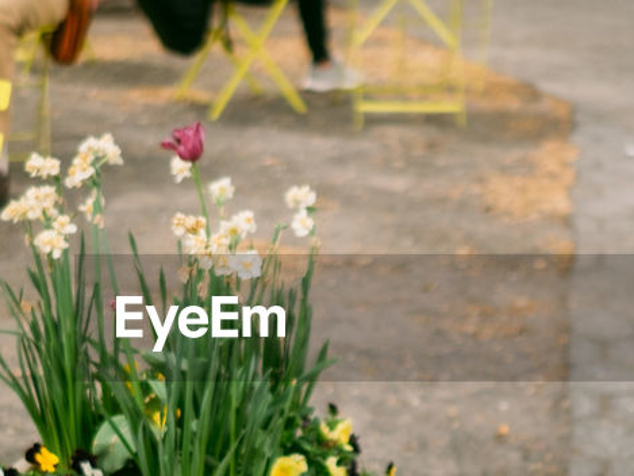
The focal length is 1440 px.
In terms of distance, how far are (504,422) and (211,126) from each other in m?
3.21

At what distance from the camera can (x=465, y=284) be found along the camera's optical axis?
17.4ft

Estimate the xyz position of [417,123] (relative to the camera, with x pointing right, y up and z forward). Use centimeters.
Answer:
(50, 57, 729)

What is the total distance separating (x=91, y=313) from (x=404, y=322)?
216cm

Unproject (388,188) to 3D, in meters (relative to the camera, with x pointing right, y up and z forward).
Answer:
(0.31, 0.21, 6.27)

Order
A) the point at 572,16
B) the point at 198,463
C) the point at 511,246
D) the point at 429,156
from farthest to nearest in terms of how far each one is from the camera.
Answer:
the point at 572,16
the point at 429,156
the point at 511,246
the point at 198,463

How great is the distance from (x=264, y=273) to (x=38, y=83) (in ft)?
17.9

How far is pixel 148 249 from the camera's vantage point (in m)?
5.53

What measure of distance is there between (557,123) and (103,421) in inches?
191

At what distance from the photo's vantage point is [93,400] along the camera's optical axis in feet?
9.45

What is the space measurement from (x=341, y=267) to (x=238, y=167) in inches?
47.9

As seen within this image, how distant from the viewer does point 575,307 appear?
511 centimetres

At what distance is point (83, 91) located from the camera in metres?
7.75

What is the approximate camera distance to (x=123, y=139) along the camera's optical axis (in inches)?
268

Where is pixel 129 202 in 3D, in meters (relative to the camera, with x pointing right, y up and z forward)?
(-0.78, 0.15, 6.00)

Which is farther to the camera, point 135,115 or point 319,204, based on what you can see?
point 135,115

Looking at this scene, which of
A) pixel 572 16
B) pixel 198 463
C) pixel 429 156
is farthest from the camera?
pixel 572 16

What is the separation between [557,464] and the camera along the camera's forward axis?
4.06m

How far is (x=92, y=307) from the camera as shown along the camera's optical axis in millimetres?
2910

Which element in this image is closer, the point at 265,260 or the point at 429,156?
the point at 265,260

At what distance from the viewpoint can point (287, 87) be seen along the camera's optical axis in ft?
24.3

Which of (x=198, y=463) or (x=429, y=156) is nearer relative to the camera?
(x=198, y=463)

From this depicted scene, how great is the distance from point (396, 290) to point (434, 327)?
1.15 ft
